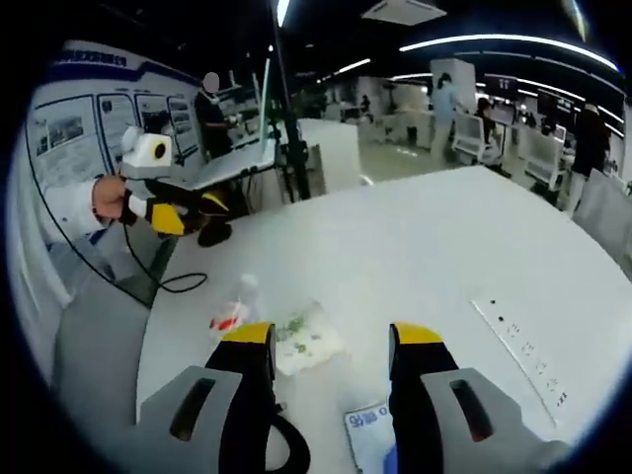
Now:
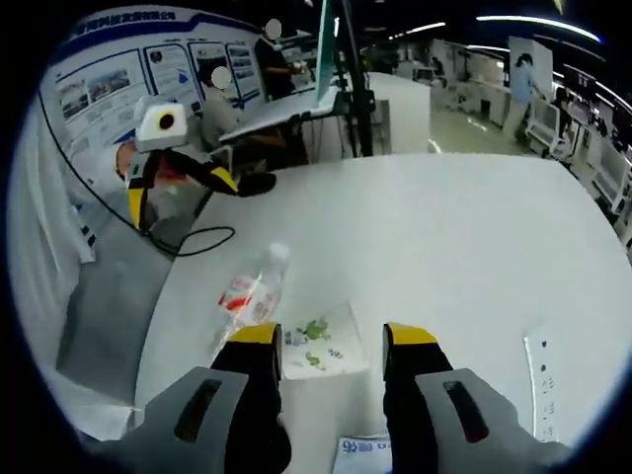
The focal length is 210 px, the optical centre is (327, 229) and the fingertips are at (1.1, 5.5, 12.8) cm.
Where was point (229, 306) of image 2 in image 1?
[220, 327]
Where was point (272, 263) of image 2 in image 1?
[247, 290]
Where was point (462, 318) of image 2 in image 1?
[416, 300]
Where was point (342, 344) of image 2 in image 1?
[319, 328]
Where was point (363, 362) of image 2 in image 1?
[341, 339]
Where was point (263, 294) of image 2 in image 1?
[245, 313]
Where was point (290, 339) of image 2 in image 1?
[279, 336]
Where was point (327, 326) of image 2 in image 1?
[304, 320]
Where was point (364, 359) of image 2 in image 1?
[340, 337]
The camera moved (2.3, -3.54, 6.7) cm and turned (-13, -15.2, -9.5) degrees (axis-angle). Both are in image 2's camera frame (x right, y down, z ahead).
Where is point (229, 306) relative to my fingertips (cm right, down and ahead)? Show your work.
Match in image 1: (220, 327)
Lens distortion: too large to triangulate
Depth by eye ≈ 19.6 cm
Right of the camera ≈ -10.5 cm
Down from the camera ≈ 8.2 cm
From the fingertips = (right, down, depth) - fingertips = (-10.5, 8.2, 19.6) - (1.1, 5.5, 12.8) = (-11.6, 2.7, 6.8) cm
Between the fingers? no
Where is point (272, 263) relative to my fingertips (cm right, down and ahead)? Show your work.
Match in image 1: (247, 290)
Lens distortion: too large to triangulate
Depth by eye ≈ 25.8 cm
Right of the camera ≈ -7.1 cm
Down from the camera ≈ 4.2 cm
From the fingertips = (right, down, depth) - fingertips = (-7.1, 4.2, 25.8) - (1.1, 5.5, 12.8) = (-8.2, -1.3, 13.0) cm
Between the fingers? no
